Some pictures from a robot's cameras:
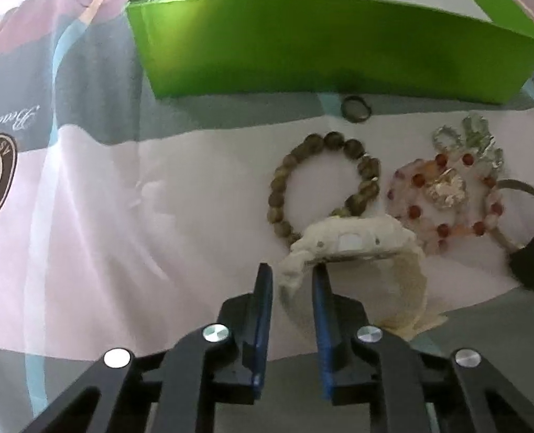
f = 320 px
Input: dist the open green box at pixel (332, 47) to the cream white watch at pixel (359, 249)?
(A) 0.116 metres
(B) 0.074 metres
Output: A
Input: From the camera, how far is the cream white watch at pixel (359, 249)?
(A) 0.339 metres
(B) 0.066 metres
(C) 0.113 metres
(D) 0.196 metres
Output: C
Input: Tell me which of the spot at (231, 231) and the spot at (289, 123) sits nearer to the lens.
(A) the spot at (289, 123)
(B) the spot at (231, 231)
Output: B
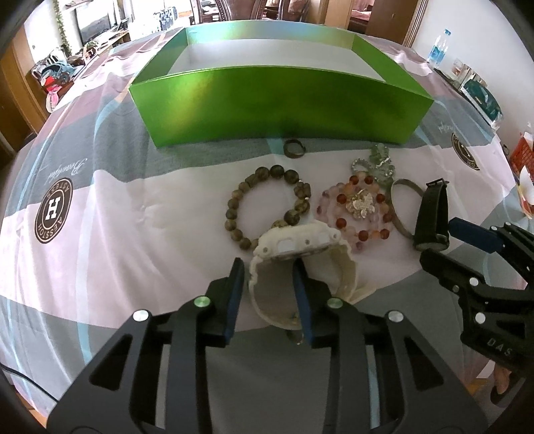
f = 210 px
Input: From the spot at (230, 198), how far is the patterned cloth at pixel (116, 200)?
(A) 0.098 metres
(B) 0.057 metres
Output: A
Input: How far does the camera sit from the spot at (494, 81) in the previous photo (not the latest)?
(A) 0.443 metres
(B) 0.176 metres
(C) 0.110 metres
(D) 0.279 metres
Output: B
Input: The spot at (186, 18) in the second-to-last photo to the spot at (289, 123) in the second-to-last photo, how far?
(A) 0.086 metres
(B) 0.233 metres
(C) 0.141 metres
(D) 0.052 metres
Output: A
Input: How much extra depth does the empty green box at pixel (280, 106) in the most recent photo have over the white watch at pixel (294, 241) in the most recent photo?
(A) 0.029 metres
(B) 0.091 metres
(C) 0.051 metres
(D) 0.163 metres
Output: C
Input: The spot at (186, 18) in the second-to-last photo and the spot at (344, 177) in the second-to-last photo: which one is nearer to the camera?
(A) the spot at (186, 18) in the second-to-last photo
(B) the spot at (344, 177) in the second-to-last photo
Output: A
